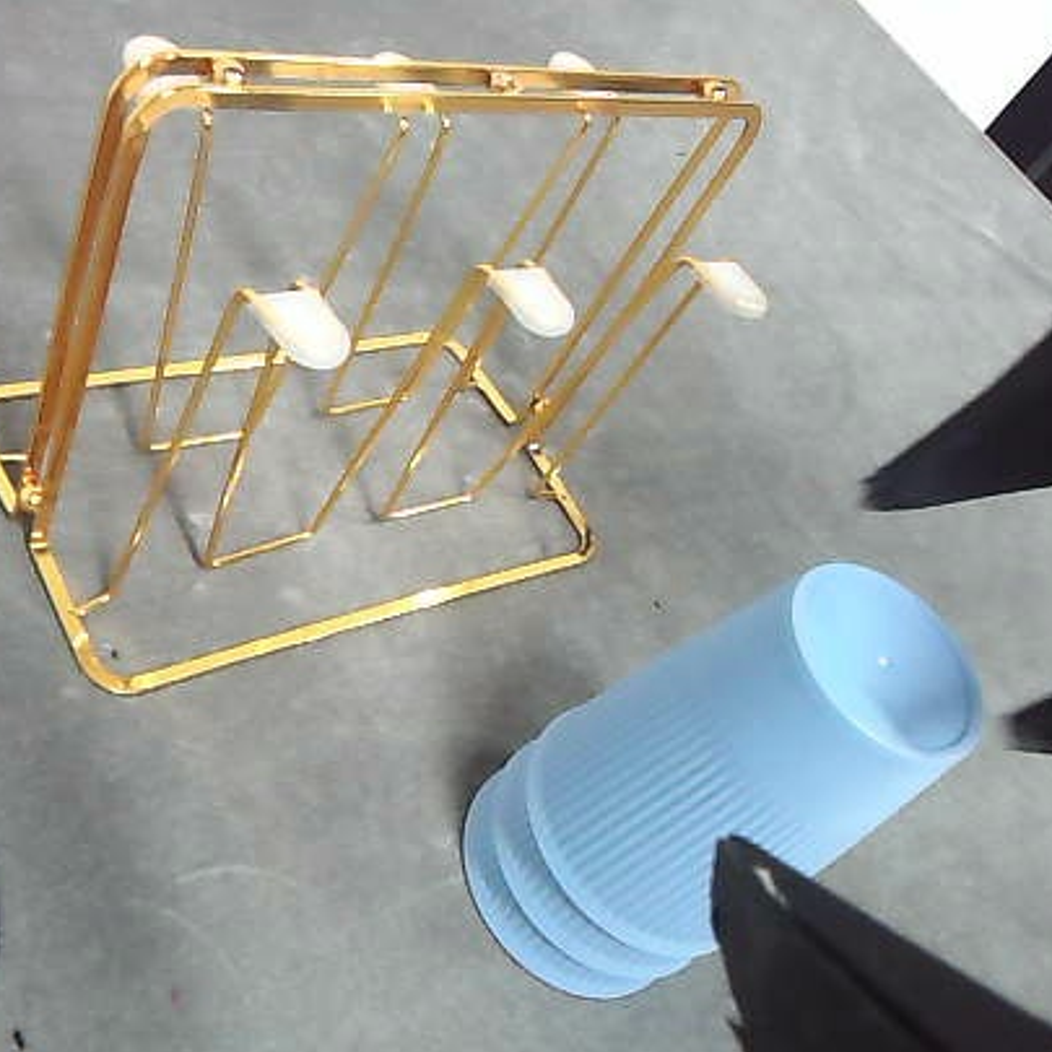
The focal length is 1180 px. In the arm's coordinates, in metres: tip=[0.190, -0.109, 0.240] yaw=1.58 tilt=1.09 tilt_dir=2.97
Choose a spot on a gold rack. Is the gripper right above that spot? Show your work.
Gold rack: at (167, 76)
Going straight down, the gripper lands: below the image
Error right in the image ≈ -0.035 m
Error up in the image ≈ 0.218 m
Image right, in the arm's axes = (cos(yaw), sin(yaw)) = (cos(1.58), sin(1.58)) = (-0.009, 1.000)
Image up, in the arm's axes = (-sin(yaw), cos(yaw)) = (-1.000, -0.009)
Move = error right × image right + error up × image up = -0.035 × (-0.009, 1.000) + 0.218 × (-1.000, -0.009) = (-0.218, -0.037) m
Target = tip + move = (0.190, -0.109) + (-0.218, -0.037) = (-0.028, -0.146) m
Distance to move = √((-0.218)² + (-0.037)²) = 0.221 m
Lined up (within 0.02 m)? 0.221 ≥ 0.02, so no
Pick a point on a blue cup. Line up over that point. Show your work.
Blue cup: at (801, 718)
Going straight down, the gripper lands: below the image
Error right in the image ≈ 0.126 m
Error up in the image ≈ 0.091 m
Image right, in the arm's axes = (cos(yaw), sin(yaw)) = (cos(1.58), sin(1.58)) = (-0.009, 1.000)
Image up, in the arm's axes = (-sin(yaw), cos(yaw)) = (-1.000, -0.009)
Move = error right × image right + error up × image up = 0.126 × (-0.009, 1.000) + 0.091 × (-1.000, -0.009) = (-0.092, 0.125) m
Target = tip + move = (0.190, -0.109) + (-0.092, 0.125) = (0.098, 0.016) m
Distance to move = √((-0.092)² + 0.125²) = 0.155 m
Lined up before the move (within 0.02 m)? 0.155 ≥ 0.02, so no
